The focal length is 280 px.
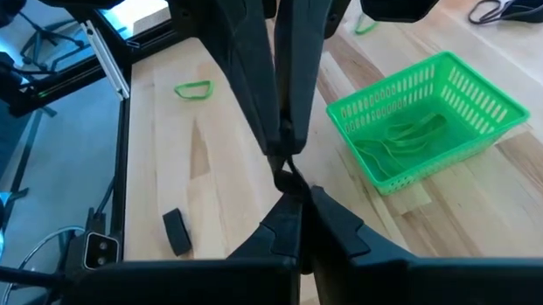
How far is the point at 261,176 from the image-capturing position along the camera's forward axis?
360 mm

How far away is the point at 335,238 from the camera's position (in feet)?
0.22

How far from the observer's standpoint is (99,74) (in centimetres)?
61.4

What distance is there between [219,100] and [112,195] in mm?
212

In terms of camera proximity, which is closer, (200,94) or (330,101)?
(330,101)

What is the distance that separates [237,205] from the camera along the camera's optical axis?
349 mm

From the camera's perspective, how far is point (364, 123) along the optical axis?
342 millimetres

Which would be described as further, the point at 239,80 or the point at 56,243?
the point at 56,243

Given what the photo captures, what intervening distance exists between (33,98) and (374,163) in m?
0.71

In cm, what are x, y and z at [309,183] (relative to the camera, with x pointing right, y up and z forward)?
(4.5, -3.6, 33.5)

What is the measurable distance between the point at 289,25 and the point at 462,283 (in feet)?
0.27

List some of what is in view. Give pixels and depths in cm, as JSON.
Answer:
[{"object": "green basket", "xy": [429, 114], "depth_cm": 32.7}]

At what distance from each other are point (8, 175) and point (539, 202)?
268.1 centimetres

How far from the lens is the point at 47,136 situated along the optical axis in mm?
2096

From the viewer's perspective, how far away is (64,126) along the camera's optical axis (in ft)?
6.90

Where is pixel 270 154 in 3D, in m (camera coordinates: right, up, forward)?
(0.000, -0.001, 0.090)

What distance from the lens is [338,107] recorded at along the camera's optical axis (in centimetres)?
31.5

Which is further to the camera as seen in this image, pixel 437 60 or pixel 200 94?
pixel 200 94
